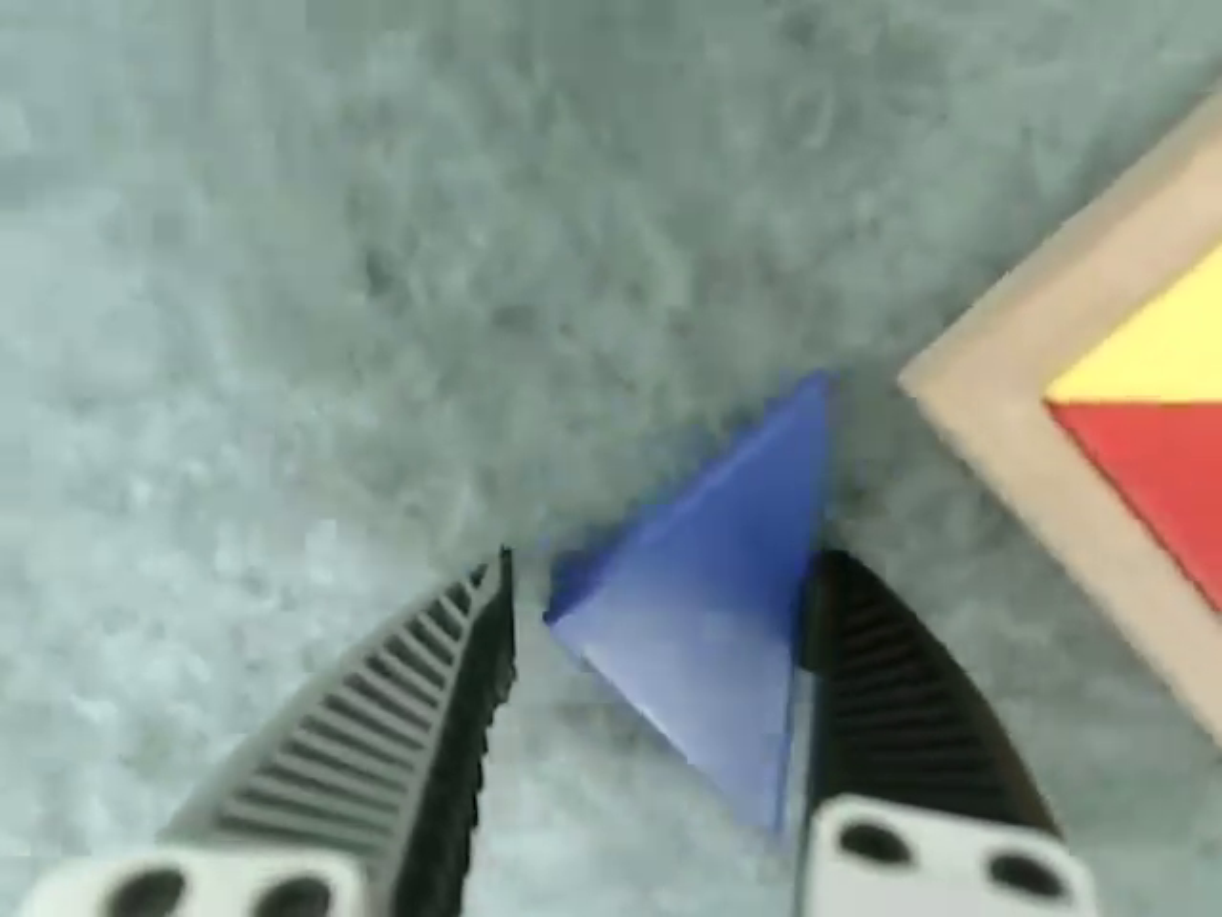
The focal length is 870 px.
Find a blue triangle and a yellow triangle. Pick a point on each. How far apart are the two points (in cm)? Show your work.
Blue triangle: pixel (680, 610), depth ≈ 10.6 cm
Yellow triangle: pixel (1159, 358), depth ≈ 9.6 cm
Gap in the image plane ≈ 6.0 cm
Depth gap = 10.6 - 9.6 = 1.0 cm
Total distance = √(gap in the image plane² + depth gap²) = √(6.0² + 1.0²) = 6.1 cm
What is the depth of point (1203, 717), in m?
0.116
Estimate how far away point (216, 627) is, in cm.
11.4
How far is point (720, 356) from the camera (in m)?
0.103
